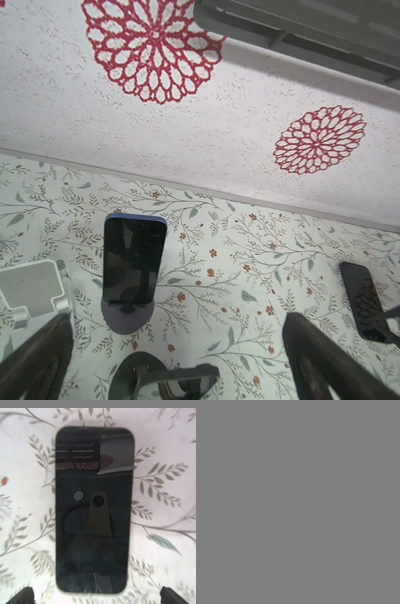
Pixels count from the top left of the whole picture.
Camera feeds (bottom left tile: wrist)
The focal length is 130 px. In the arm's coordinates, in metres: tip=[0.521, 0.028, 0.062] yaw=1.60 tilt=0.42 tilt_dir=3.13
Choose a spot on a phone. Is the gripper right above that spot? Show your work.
Phone: pixel (94, 510)
Where the gripper would land: (97, 572)
Error right in the image: about -0.003 m
Error up in the image: about 0.058 m
Image right, in the arm's axes = (cos(yaw), sin(yaw)) = (cos(1.60), sin(1.60)) = (-0.029, 1.000)
Image up, in the arm's axes = (-sin(yaw), cos(yaw)) = (-1.000, -0.029)
Move = error right * image right + error up * image up = -0.003 * (-0.029, 1.000) + 0.058 * (-1.000, -0.029) = (-0.058, -0.005) m
New position = tip + move = (0.521, 0.028) + (-0.058, -0.005) = (0.463, 0.023) m
Distance to move = sqrt((-0.058)^2 + (-0.005)^2) = 0.058 m
Lined up (within 0.02 m)? 0.058 >= 0.02, so no
